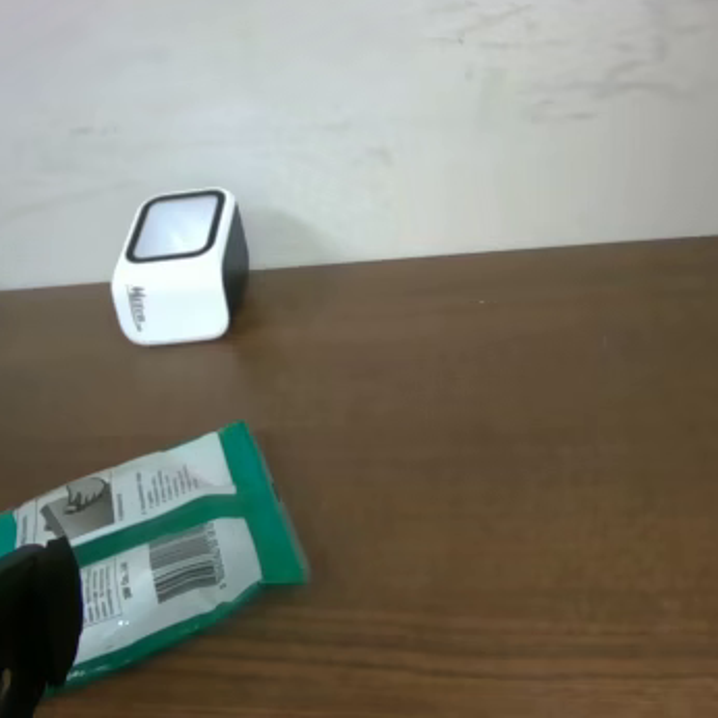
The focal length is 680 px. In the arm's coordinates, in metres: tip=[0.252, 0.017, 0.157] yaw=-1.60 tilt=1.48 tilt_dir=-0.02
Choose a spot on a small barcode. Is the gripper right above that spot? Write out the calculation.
Small barcode: at (181, 559)
Going straight down, the gripper lands: below the picture
Error right in the picture: about -0.122 m
Error up in the picture: about 0.157 m
Picture right, in the arm's axes = (cos(yaw), sin(yaw)) = (cos(-1.60), sin(-1.60)) = (-0.029, -1.000)
Picture up, in the arm's axes = (-sin(yaw), cos(yaw)) = (1.000, -0.029)
Move = error right * picture right + error up * picture up = -0.122 * (-0.029, -1.000) + 0.157 * (1.000, -0.029) = (0.161, 0.117) m
Target = tip + move = (0.252, 0.017) + (0.161, 0.117) = (0.413, 0.134) m
Length of the move = sqrt(0.161^2 + 0.117^2) = 0.199 m
Lined up (within 0.02 m)? 0.199 >= 0.02, so no
